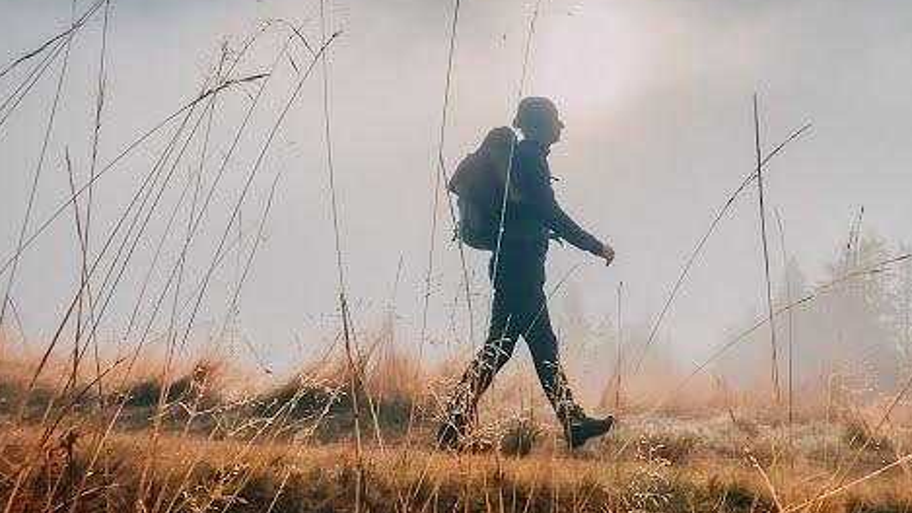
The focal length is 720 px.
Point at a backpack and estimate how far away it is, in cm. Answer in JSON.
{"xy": [483, 189], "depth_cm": 356.8}
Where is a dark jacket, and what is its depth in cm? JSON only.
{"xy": [539, 205], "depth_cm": 362.1}
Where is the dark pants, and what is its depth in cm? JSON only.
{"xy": [516, 325], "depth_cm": 351.3}
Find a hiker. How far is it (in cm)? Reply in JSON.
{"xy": [524, 273], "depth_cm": 358.9}
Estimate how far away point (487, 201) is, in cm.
358.3
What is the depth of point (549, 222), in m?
3.647
